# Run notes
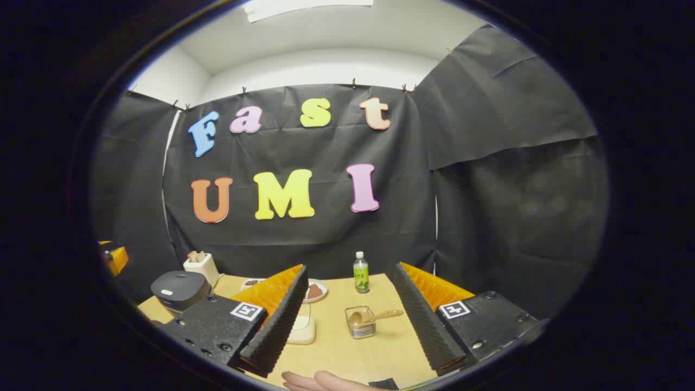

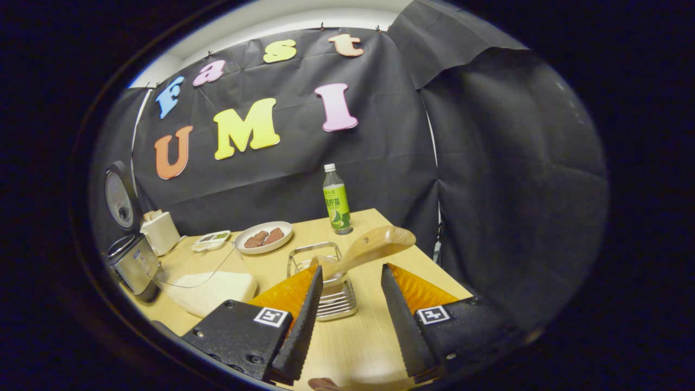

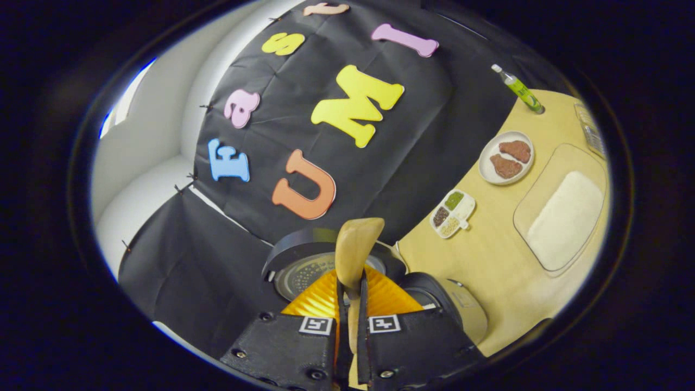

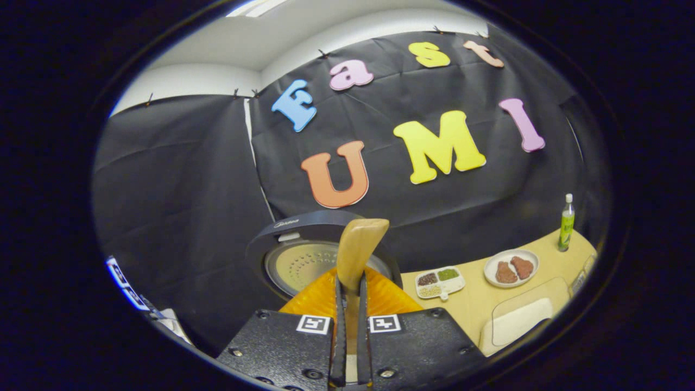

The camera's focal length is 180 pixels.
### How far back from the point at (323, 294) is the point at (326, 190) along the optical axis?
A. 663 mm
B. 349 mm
A.

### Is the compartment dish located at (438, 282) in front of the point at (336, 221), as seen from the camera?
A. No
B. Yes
A.

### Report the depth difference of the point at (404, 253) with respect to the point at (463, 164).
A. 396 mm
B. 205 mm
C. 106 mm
C.

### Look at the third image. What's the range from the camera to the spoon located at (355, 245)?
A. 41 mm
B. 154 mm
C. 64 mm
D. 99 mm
D.

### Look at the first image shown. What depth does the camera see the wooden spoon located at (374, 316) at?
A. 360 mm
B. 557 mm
A.

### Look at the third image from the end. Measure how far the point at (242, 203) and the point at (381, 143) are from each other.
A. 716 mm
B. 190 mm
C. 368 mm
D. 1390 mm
A.

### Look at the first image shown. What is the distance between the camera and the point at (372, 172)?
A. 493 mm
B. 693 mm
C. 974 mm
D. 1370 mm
C.

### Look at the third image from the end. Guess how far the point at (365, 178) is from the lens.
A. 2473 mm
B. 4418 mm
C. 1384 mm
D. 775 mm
D.

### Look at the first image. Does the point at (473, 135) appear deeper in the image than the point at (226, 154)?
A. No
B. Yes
A.

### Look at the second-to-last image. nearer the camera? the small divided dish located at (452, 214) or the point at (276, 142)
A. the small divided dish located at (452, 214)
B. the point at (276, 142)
A.

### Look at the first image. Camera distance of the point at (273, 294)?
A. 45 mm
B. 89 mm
B.

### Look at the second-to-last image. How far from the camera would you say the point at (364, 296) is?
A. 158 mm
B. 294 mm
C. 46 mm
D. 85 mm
D.

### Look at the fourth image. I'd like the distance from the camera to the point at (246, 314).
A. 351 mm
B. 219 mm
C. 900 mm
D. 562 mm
D.

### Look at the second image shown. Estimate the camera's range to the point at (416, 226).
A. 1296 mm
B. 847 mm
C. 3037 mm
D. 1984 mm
B.

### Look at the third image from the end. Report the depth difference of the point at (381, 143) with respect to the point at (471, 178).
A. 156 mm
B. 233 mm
A.

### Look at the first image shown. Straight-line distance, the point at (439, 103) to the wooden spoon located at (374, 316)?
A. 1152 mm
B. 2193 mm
A.

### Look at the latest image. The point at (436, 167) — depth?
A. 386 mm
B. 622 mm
B.

